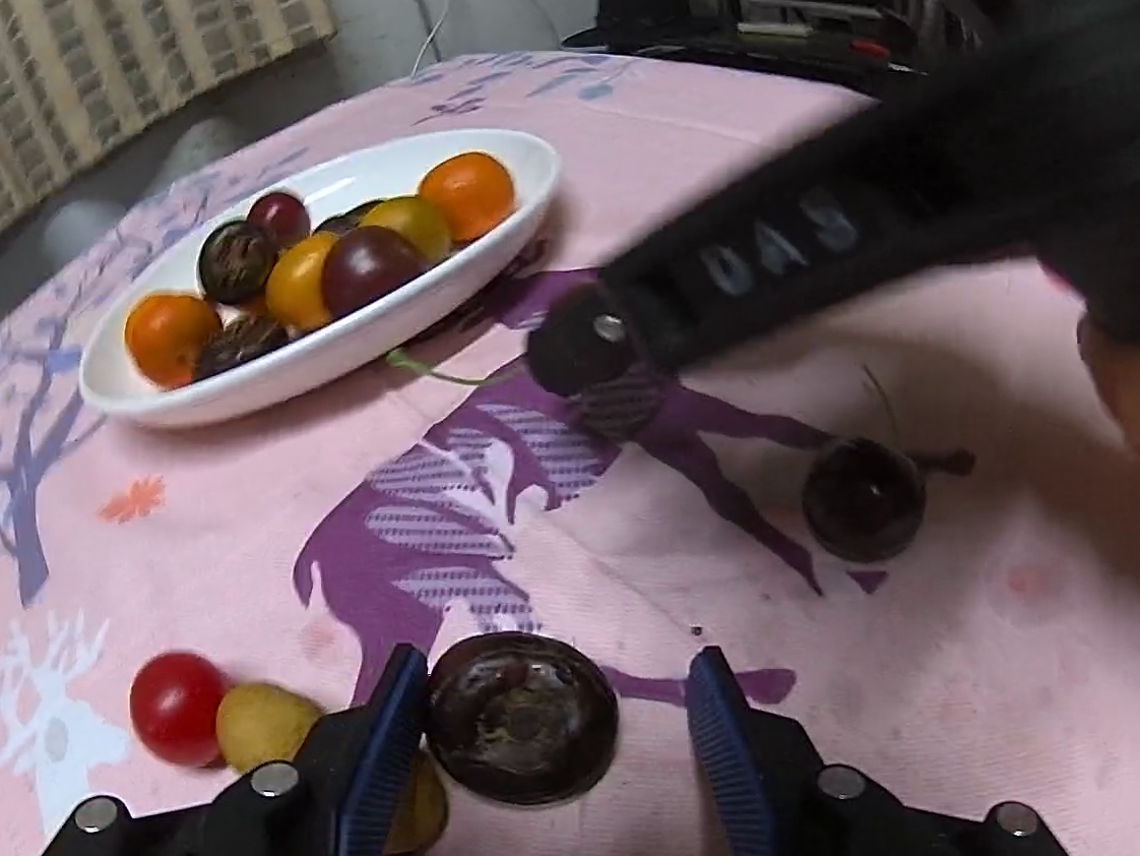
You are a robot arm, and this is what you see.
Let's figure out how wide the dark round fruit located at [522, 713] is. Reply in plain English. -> From the image, the width of the dark round fruit located at [522, 713] is estimated at 3.6 cm.
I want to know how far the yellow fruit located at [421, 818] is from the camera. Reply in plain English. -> The estimated depth of the yellow fruit located at [421, 818] from the camera is 11.2 cm.
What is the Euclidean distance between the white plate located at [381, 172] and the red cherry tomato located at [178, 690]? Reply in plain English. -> The distance from the white plate located at [381, 172] to the red cherry tomato located at [178, 690] is 33.5 cm.
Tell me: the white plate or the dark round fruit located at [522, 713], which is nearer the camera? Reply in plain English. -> Out of the white plate and the dark round fruit located at [522, 713], closest to the camera is the dark round fruit.
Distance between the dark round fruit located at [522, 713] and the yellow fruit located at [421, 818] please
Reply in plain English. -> The distance of the dark round fruit located at [522, 713] from the yellow fruit located at [421, 818] is about 3.2 cm.
